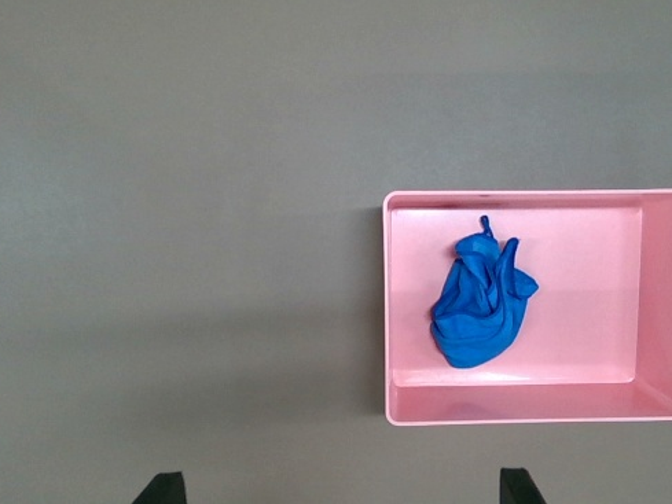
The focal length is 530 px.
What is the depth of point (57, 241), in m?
0.621
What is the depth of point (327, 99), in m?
0.602
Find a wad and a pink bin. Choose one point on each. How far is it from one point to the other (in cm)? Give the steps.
Wad: pixel (481, 301), depth ≈ 59.5 cm
Pink bin: pixel (527, 404), depth ≈ 60.3 cm
Offset in the image plane ≈ 12.9 cm
Depth offset = 60.3 − 59.5 = 0.8 cm
Total distance = √(offset in the image plane² + depth offset²) = √(12.9² + 0.8²) = 12.9 cm
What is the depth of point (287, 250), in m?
0.624
